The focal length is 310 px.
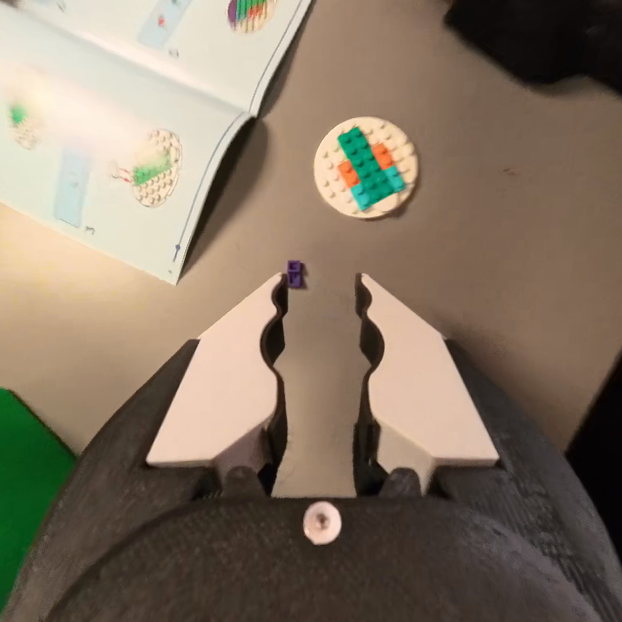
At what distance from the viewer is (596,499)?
7.46 inches

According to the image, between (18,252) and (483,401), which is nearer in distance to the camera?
(483,401)

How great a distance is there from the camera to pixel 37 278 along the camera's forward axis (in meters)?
0.208

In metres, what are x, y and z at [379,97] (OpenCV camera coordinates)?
(0.046, -0.137, 0.199)

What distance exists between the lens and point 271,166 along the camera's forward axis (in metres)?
0.202

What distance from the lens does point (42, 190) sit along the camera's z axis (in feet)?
0.661

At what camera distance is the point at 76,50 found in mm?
193

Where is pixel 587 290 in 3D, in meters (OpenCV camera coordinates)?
(0.175, -0.013, 0.187)

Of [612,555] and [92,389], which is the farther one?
[92,389]

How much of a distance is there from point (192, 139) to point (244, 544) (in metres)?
0.201

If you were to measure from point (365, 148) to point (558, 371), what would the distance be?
0.184 metres

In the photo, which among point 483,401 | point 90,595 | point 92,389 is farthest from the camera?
point 92,389

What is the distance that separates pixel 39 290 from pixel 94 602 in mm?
222

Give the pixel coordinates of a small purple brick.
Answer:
(295, 273)

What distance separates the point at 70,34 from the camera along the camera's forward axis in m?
0.204

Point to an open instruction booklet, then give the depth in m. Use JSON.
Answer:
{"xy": [114, 97], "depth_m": 0.187}

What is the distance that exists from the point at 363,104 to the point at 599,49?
0.449 ft

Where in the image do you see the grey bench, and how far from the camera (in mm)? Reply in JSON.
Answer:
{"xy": [498, 279], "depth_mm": 191}

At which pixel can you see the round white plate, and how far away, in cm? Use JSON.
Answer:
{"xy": [366, 167], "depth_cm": 19.3}

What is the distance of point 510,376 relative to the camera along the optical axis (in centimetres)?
18.9

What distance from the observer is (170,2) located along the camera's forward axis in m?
0.206
